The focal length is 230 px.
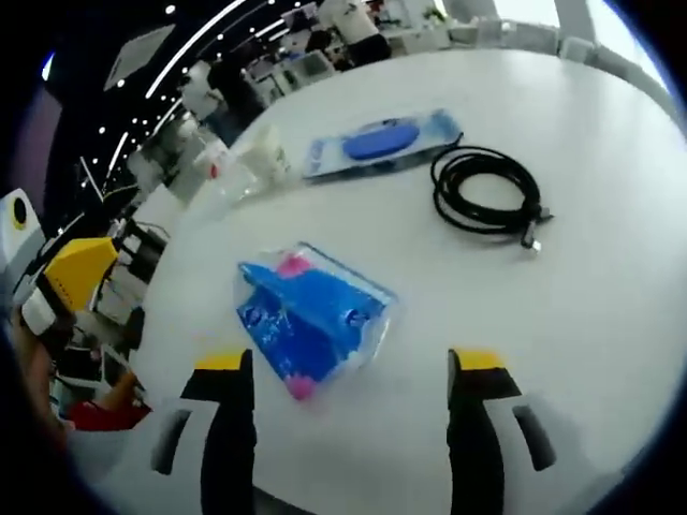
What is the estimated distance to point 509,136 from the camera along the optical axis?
208 millimetres

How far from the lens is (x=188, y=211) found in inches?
19.17

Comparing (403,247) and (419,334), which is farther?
(403,247)

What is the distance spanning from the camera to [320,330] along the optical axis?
0.471ft

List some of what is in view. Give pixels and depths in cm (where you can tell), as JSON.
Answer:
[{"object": "blue pouch", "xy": [311, 318], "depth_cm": 14.7}, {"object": "table", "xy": [601, 310]}]

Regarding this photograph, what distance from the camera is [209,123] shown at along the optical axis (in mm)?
2548

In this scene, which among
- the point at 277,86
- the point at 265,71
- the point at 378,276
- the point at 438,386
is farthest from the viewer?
the point at 277,86

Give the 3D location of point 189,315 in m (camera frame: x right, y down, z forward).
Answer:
(-0.223, 0.088, 0.253)

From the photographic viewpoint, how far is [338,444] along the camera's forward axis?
0.116 m

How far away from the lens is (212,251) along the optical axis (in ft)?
1.019

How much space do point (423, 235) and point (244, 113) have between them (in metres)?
2.921

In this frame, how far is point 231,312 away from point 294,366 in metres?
0.117

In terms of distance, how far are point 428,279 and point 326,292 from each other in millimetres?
78

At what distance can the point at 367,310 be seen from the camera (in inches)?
6.04

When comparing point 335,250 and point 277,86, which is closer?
point 335,250

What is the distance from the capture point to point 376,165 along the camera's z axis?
10.06 inches

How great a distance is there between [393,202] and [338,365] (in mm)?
157

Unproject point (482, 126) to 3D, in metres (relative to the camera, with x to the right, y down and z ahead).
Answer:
(0.183, -0.174, 0.236)
